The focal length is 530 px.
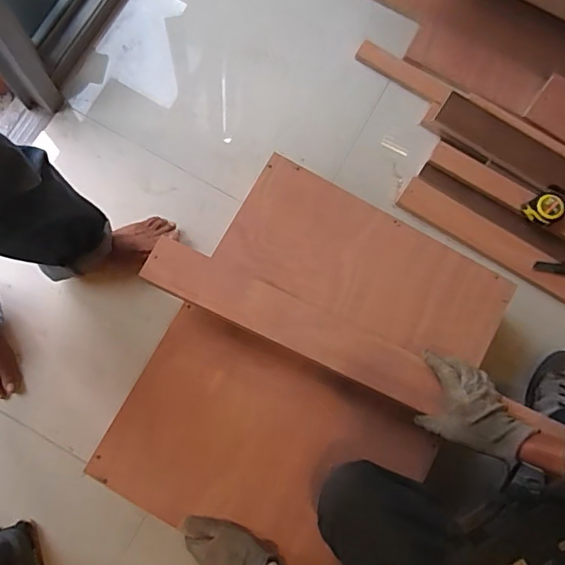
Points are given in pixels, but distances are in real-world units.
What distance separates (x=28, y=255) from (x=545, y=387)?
936 mm

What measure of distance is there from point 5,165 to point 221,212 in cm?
48.7

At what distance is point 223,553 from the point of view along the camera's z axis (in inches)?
32.02

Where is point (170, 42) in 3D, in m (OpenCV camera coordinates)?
(-0.244, -0.516, 1.102)

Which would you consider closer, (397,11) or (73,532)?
(73,532)

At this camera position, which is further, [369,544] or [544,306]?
[544,306]

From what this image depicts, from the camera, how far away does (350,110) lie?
3.688ft

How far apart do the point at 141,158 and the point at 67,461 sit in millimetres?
615

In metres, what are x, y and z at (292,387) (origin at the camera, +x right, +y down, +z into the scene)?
(0.013, 0.171, 0.869)

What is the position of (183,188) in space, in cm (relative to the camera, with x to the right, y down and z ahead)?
(-20.8, -19.6, 107.0)

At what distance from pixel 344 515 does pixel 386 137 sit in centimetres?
73.4

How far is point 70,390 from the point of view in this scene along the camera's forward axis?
0.986 metres

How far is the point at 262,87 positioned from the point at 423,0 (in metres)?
0.387

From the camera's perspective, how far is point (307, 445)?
86.0 centimetres

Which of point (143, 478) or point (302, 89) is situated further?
point (302, 89)

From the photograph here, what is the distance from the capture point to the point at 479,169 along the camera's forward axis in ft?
3.585

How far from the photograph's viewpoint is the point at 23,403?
3.185ft

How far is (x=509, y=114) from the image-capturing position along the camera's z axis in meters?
1.132

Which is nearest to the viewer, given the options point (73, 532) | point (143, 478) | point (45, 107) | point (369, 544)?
point (369, 544)

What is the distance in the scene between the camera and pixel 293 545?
854 millimetres

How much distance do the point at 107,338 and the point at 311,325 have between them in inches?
17.50

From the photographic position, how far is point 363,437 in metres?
0.872

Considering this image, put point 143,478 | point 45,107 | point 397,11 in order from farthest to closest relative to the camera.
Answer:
point 397,11 > point 45,107 > point 143,478
